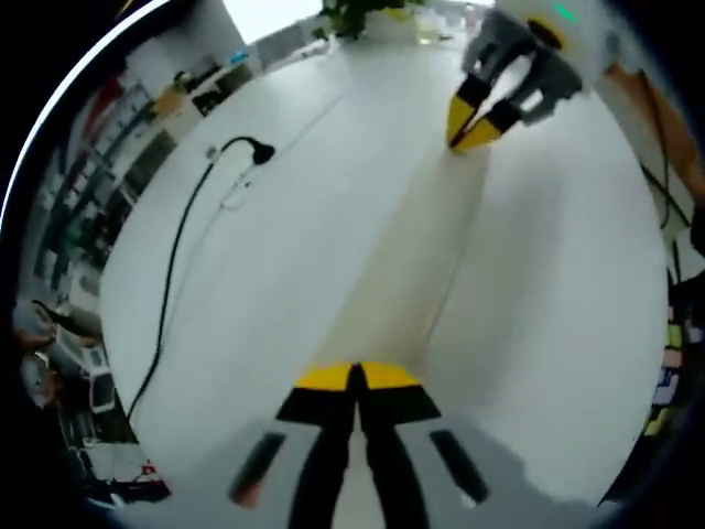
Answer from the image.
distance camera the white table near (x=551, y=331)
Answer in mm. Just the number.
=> 123
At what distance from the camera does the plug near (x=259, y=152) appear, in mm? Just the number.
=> 270
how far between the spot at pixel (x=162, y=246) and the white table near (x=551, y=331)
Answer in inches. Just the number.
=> 20.4
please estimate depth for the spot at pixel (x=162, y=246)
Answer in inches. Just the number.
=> 11.4
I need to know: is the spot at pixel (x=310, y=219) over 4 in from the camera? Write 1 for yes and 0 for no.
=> 1
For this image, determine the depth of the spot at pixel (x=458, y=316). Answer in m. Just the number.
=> 0.149
